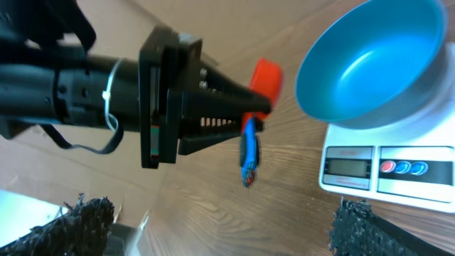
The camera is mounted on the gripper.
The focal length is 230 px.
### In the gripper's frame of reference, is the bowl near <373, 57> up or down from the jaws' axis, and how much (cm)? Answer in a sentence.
Nudge it 2.6 centimeters up.

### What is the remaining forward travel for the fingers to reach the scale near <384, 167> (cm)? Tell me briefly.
Something like 15.3 centimeters.

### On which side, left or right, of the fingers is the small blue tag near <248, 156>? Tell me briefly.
Right, I think.

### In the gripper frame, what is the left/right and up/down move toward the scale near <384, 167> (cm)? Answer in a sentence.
The gripper should go 18.5 centimeters right and 8.3 centimeters down.

